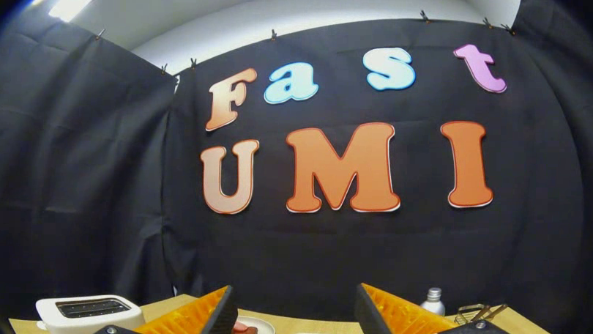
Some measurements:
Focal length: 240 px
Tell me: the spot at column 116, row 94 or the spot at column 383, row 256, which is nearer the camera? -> spot at column 383, row 256
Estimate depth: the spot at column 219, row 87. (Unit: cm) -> 110.6
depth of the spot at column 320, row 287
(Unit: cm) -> 71.9
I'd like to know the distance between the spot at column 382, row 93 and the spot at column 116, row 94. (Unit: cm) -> 130.3
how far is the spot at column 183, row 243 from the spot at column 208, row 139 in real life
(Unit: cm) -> 60.3
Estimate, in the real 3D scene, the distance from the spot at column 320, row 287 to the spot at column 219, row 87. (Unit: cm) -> 111.2
